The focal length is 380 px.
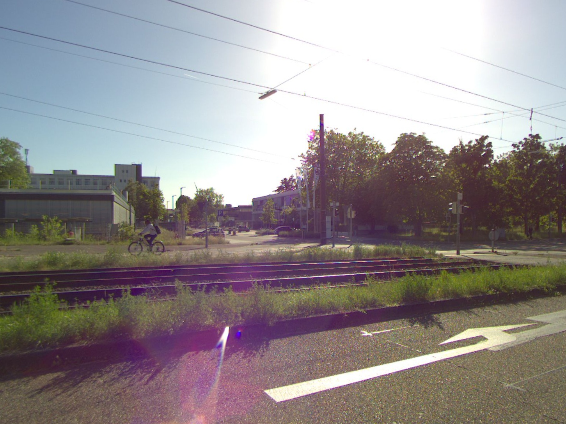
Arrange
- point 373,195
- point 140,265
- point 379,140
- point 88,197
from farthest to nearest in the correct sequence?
point 379,140, point 373,195, point 88,197, point 140,265

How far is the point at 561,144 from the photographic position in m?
60.1

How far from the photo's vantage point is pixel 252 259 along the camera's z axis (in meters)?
13.6

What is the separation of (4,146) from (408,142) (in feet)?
261

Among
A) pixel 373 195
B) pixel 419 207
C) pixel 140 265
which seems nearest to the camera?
pixel 140 265

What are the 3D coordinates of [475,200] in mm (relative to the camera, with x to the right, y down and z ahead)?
(23179, -1317, 46397)

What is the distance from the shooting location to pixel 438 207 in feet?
145

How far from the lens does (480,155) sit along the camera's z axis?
44.1 metres

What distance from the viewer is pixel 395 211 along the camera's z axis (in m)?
46.6

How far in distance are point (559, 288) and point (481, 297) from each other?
3158 millimetres

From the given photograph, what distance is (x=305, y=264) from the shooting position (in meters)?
13.7

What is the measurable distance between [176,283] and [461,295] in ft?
18.8

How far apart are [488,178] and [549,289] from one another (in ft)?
166

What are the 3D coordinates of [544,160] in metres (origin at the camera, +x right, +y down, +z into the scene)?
(35.47, -6.72, 52.49)

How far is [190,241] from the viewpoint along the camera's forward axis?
29.1 metres

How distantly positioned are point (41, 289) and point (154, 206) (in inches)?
974

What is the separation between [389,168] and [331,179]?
19.1m

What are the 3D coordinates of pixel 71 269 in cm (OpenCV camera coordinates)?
(-590, 154, 1063)

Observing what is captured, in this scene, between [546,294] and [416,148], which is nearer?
[546,294]

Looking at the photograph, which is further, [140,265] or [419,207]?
[419,207]

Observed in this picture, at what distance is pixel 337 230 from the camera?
56.8 meters

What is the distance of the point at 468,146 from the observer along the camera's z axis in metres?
46.1

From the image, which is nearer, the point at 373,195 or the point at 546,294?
the point at 546,294
